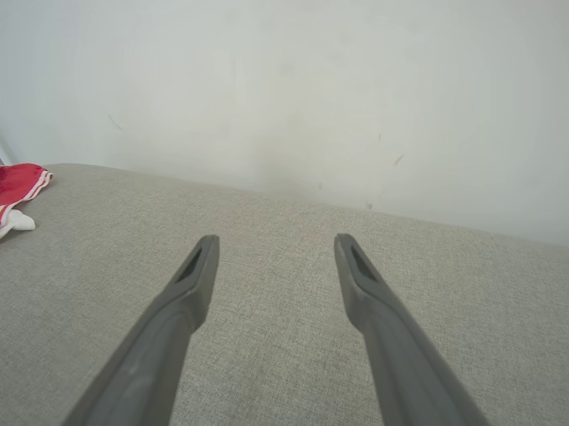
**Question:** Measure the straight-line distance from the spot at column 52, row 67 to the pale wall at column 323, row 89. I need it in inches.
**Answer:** Approx. 22.3 inches.

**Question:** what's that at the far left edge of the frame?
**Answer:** It looks like a piece of red fabric with white trim, partly out of frame.

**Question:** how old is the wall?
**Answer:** Can't tell from a photo.

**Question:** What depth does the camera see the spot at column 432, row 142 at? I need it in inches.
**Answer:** Approx. 15.5 inches.

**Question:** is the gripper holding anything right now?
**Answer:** No, there's nothing between the fingers.

